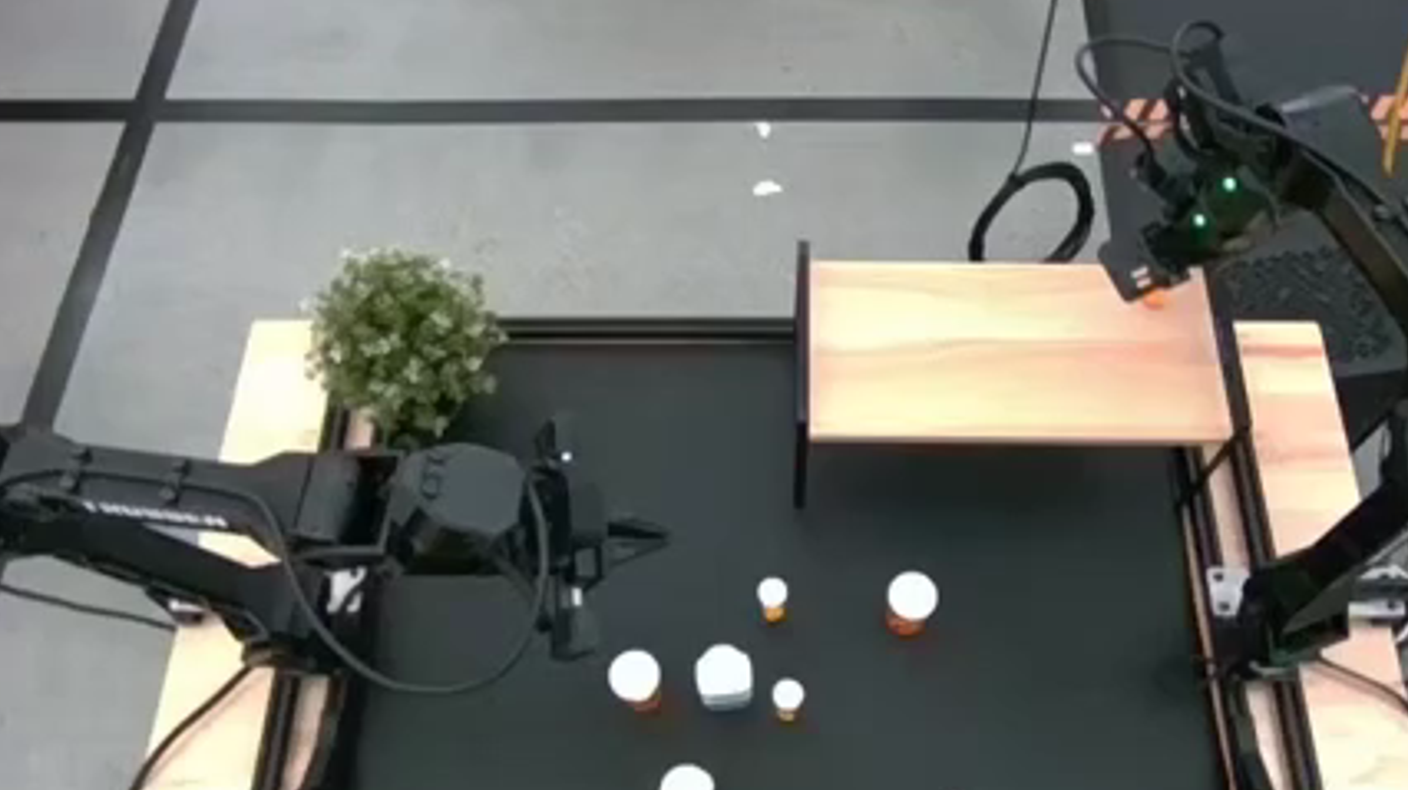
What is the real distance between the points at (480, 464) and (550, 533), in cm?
8.0
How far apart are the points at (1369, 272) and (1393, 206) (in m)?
0.04
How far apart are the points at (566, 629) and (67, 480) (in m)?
0.33
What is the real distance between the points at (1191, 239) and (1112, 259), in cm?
6.7
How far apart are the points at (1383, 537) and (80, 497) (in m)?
0.90
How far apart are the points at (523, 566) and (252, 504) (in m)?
0.18
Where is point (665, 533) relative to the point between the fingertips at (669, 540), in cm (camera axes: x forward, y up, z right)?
-0.7, 0.6, -0.2
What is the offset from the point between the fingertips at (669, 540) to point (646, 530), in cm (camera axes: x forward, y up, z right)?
-1.9, 0.9, -1.6
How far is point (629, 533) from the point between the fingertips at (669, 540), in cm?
3.3
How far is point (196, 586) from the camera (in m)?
0.84
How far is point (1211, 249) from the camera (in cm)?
89.0
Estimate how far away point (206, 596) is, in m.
0.85
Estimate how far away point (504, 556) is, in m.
0.73
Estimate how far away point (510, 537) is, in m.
0.74
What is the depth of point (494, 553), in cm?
73.8
